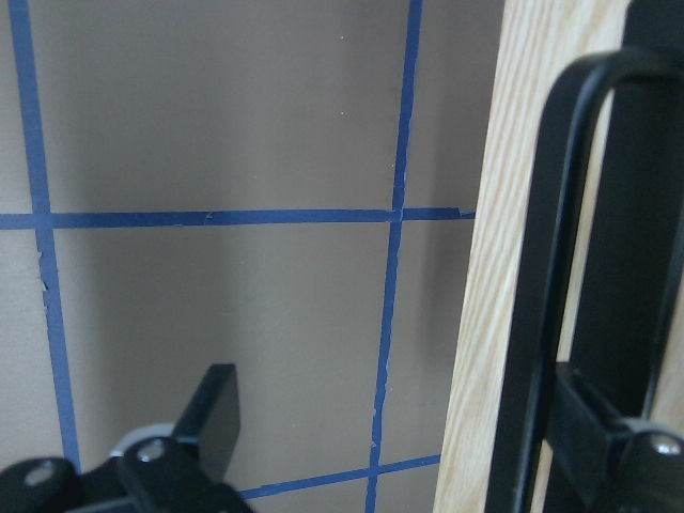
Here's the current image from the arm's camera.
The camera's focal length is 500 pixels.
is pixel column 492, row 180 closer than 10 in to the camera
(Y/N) Y.
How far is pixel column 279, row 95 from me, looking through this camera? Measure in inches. Roughly 13.2 in.
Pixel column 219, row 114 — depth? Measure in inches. Roughly 12.8 in.
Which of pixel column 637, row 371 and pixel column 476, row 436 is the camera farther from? Pixel column 476, row 436.
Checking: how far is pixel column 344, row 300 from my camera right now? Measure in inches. Roughly 15.6 in.
